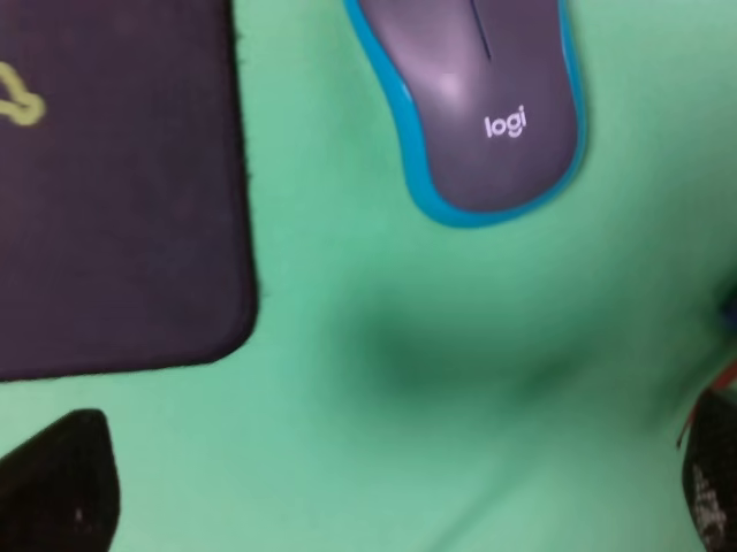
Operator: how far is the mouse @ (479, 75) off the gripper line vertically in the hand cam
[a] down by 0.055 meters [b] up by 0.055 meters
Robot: b
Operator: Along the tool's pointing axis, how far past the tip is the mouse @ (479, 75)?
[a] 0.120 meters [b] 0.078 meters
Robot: b
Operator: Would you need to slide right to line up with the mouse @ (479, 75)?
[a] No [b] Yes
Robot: b
